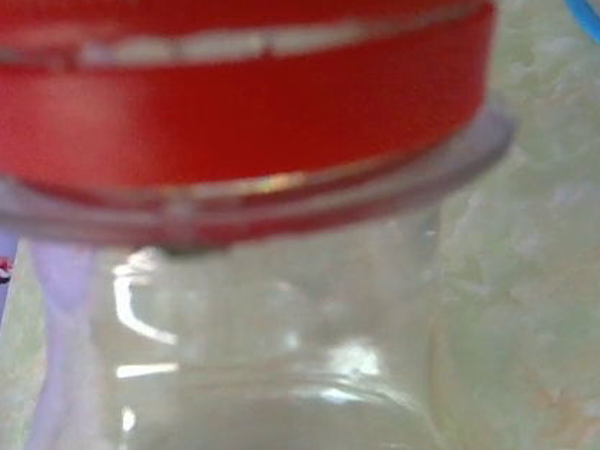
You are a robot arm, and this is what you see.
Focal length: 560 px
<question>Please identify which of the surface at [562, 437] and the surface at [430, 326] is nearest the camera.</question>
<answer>The surface at [562, 437].</answer>
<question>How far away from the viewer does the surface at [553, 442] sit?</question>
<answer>233 millimetres.</answer>
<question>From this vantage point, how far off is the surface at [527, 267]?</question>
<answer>263 millimetres.</answer>
